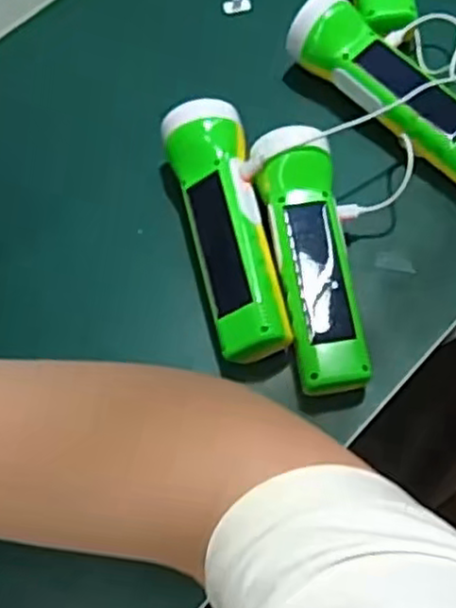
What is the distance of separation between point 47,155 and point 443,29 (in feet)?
1.02

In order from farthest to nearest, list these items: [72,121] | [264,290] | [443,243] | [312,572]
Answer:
[72,121] → [443,243] → [264,290] → [312,572]

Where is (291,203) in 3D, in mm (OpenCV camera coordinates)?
(41, -63, 441)

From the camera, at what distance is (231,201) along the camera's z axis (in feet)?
1.45

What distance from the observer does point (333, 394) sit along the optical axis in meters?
0.42

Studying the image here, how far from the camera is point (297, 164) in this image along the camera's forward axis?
17.93 inches

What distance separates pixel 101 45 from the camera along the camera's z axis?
55.3 centimetres

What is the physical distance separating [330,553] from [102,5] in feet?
1.60

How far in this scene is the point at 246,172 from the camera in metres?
0.45

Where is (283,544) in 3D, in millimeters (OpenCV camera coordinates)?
(18, 78, 222)

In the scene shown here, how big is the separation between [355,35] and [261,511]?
371 millimetres

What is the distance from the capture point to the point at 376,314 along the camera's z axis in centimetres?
45.0

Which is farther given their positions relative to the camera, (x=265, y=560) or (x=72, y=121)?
(x=72, y=121)

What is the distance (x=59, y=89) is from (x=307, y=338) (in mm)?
278

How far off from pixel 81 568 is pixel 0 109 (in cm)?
32.3

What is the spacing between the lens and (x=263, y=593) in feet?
0.71

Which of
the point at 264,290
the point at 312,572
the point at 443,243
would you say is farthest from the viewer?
the point at 443,243

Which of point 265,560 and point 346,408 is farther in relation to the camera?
point 346,408

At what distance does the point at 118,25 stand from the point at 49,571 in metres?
0.40

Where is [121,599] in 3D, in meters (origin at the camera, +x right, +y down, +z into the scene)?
(-0.059, 0.166, 0.390)

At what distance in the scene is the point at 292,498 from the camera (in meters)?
0.23

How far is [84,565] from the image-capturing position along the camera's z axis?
40.4 cm

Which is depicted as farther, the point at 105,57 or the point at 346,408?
the point at 105,57
